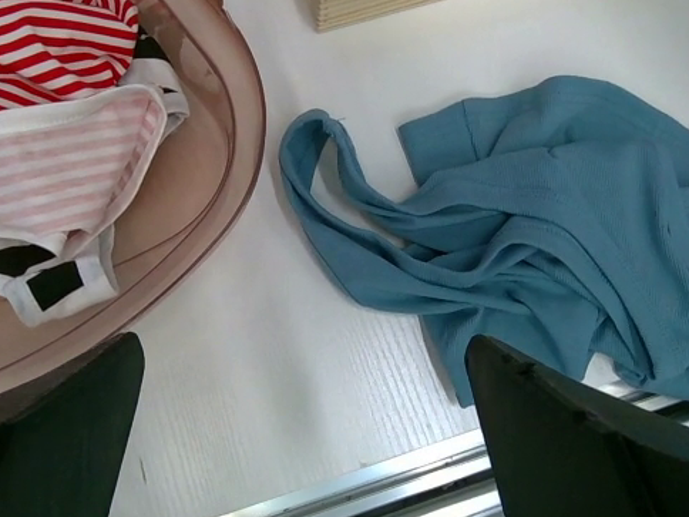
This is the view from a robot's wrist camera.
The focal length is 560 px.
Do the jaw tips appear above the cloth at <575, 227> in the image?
No.

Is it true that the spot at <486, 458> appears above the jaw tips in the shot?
No.

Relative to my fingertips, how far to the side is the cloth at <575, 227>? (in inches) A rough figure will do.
Close to 6 inches right.

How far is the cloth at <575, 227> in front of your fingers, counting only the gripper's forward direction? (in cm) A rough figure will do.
16 centimetres in the pointing direction.

